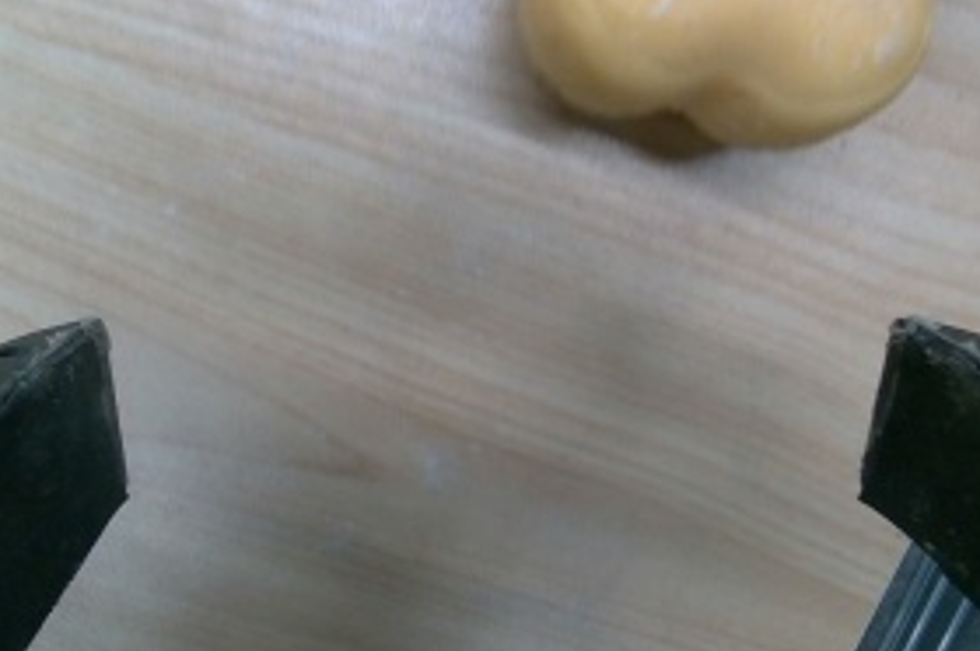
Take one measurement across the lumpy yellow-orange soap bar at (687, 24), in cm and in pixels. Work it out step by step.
Real size ≈ 4.9 cm
Edge pixels: (519, 24), (932, 24)
Size in pixels = 932 − 519 = 413 px
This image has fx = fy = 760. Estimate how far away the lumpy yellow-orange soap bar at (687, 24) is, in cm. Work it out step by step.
Distance from the camera = focal length × real size ÷ size in pixels = 760 × 4.9 ÷ 413 = 9.0 cm
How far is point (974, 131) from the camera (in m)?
0.12
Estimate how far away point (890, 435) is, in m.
0.09
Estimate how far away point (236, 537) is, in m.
0.13
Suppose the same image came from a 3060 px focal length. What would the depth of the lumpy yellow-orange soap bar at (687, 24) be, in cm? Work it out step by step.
Distance from the camera = focal length × real size ÷ size in pixels = 3060 × 4.9 ÷ 413 = 36.3 cm
